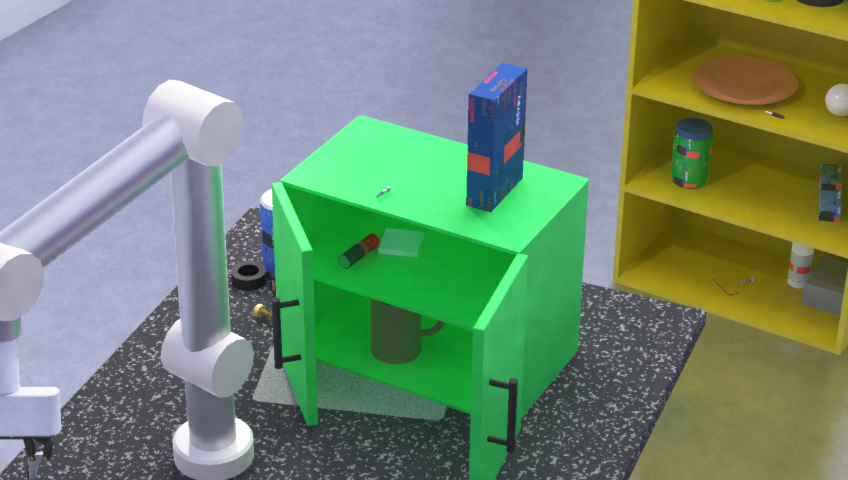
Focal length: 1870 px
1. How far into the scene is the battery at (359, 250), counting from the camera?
approx. 2.56 metres
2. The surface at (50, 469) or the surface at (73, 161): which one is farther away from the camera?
the surface at (73, 161)
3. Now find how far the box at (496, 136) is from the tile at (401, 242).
approx. 0.29 metres
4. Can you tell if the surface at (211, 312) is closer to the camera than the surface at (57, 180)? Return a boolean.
true
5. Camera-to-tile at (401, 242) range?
approx. 2.60 metres
